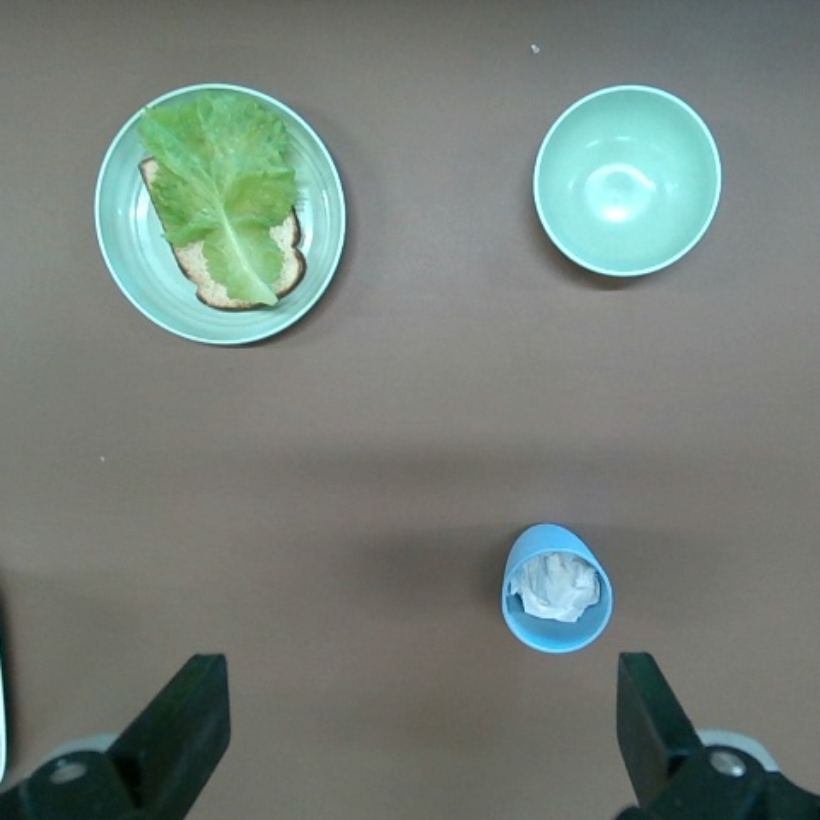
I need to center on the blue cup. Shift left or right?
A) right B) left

A

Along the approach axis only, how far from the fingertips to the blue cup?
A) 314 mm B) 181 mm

A

